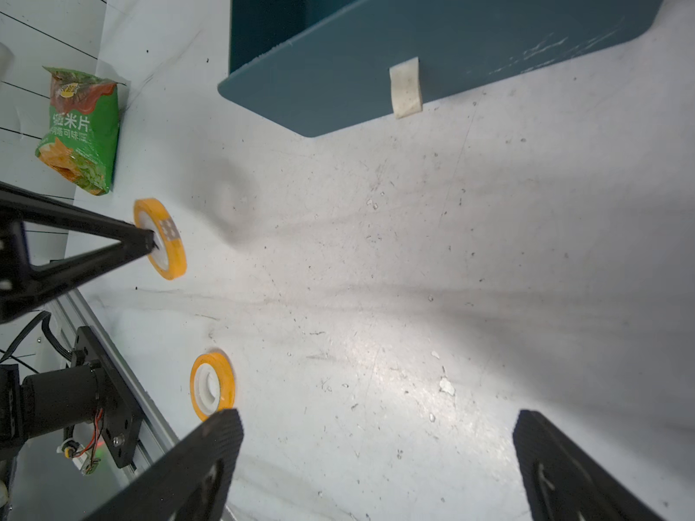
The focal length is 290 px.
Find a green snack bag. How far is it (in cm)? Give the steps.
Location: (77, 147)
Edges: (49, 128), (117, 136)
Apparent size = √((117 − 49)² + (136 − 128)²) = 68 px
Physical size ≈ 8.6 cm
Depth = focal length × physical size / apparent size = 290 × 8.6 / 68 = 36.7 cm
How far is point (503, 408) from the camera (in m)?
0.137
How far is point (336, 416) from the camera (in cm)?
18.6
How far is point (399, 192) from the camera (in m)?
0.171
